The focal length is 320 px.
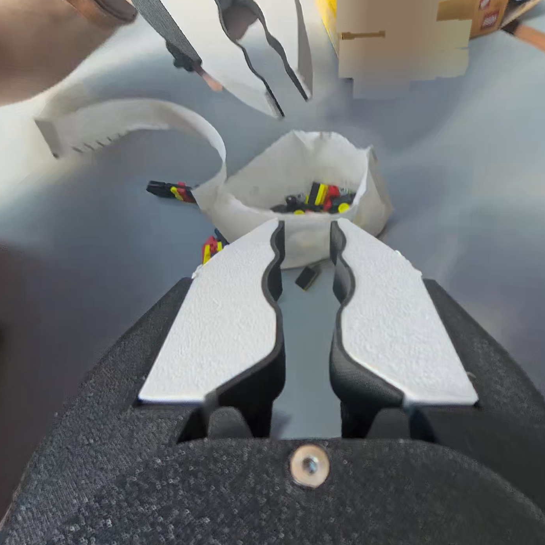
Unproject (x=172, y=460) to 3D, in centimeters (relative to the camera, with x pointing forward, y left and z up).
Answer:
(5.5, 1.5, -2.9)

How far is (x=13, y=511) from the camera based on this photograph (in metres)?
0.056

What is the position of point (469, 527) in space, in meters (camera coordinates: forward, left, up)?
(0.043, -0.028, -0.035)

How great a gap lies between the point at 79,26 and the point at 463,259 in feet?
1.221

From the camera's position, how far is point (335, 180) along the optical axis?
0.216m

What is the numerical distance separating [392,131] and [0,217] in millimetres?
410

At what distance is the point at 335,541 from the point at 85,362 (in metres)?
0.282

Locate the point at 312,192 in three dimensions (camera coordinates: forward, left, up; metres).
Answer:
(0.222, -0.031, 0.060)

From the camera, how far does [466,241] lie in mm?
219

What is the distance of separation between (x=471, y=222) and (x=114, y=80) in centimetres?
43.8

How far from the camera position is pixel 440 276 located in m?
0.217

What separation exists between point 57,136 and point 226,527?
0.463 m

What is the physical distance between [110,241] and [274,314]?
0.913 ft

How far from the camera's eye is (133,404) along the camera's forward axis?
0.221 feet

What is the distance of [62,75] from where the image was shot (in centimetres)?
33.1

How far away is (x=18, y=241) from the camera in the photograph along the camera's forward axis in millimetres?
347

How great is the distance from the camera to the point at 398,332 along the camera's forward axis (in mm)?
75

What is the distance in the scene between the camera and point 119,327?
11.06 inches
